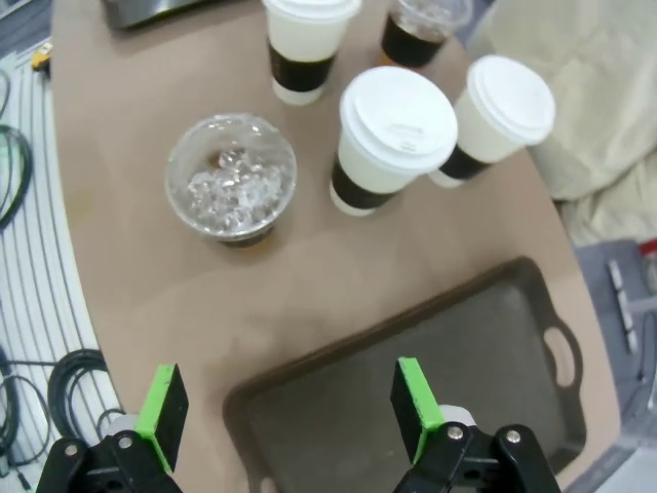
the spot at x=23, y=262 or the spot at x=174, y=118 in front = The spot at x=174, y=118
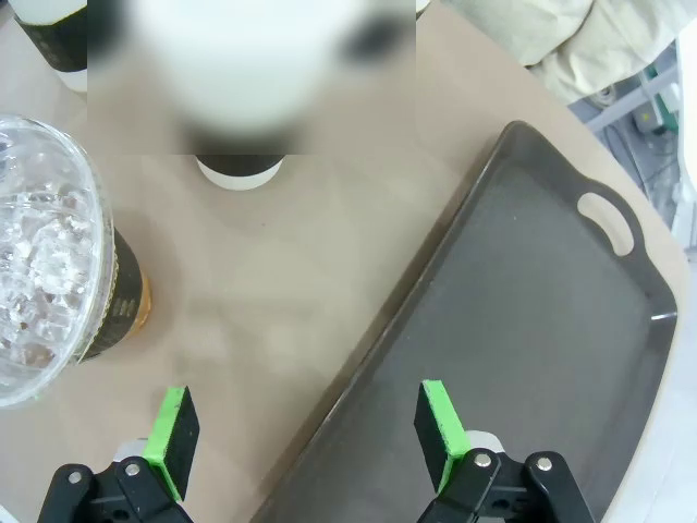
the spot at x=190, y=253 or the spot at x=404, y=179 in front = The spot at x=190, y=253
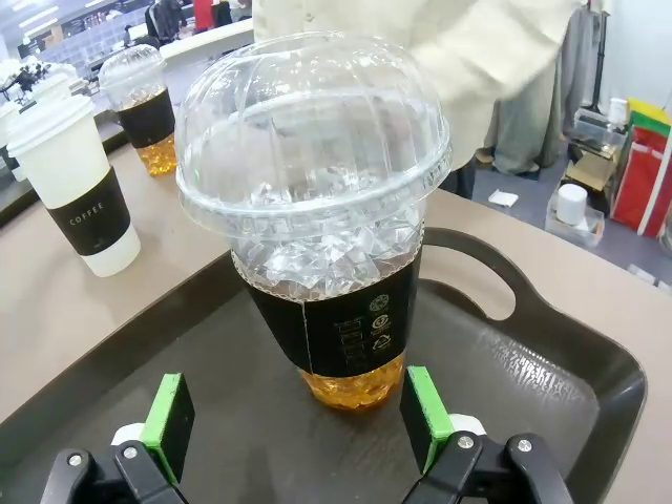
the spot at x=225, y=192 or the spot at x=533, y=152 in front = The spot at x=225, y=192
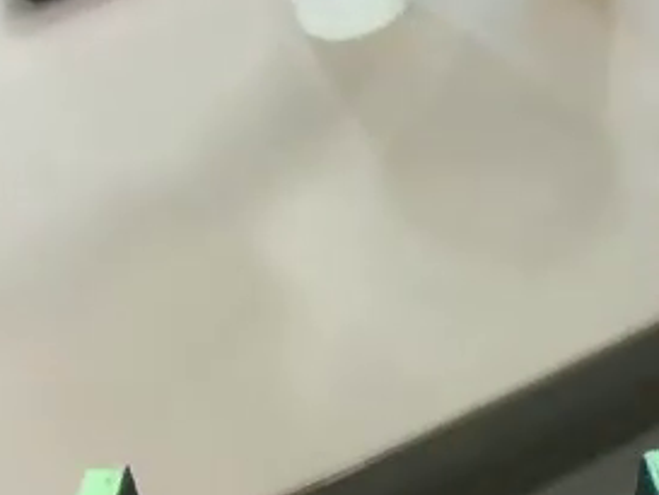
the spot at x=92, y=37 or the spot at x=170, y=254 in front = The spot at x=170, y=254
